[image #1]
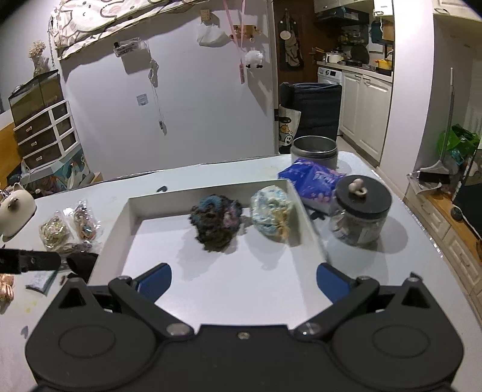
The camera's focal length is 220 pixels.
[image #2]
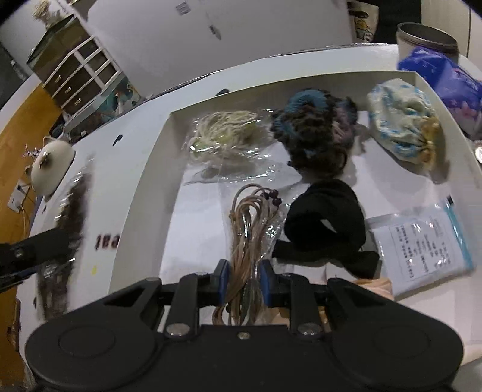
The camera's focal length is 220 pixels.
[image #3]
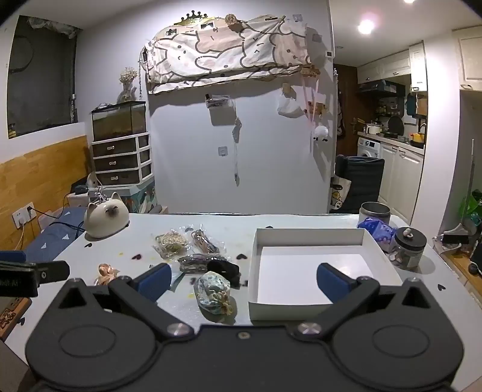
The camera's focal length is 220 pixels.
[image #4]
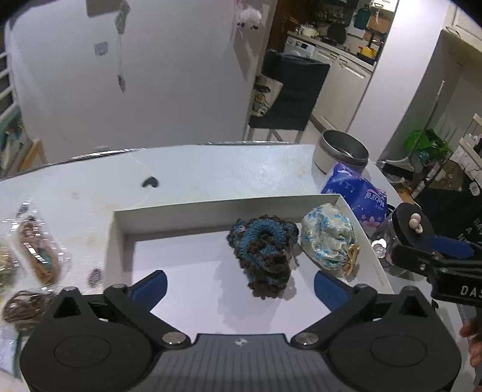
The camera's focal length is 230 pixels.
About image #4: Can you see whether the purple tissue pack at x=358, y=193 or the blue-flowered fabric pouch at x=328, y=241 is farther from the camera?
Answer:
The purple tissue pack is more distant.
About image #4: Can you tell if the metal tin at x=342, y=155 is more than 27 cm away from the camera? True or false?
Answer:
true
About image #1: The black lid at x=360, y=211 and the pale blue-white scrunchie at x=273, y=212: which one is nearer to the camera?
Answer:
The black lid is in front.
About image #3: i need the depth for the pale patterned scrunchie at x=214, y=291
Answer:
The camera is 40 cm from the pale patterned scrunchie at x=214, y=291.
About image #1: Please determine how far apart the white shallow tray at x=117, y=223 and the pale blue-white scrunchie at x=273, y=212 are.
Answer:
Approximately 27 cm.
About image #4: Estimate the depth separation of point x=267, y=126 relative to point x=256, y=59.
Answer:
by 39 cm
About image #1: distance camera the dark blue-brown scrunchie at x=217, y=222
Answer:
Approximately 34 cm.
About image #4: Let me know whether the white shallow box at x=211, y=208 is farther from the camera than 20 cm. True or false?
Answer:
true
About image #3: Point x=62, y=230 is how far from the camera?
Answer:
84 cm from the camera.
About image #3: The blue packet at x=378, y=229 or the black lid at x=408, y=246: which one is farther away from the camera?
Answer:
I think the blue packet.
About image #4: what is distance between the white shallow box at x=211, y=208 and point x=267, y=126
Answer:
107 cm
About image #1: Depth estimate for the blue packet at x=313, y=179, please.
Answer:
Roughly 40 cm from the viewpoint.
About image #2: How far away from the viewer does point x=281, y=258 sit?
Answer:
That's 17 cm.
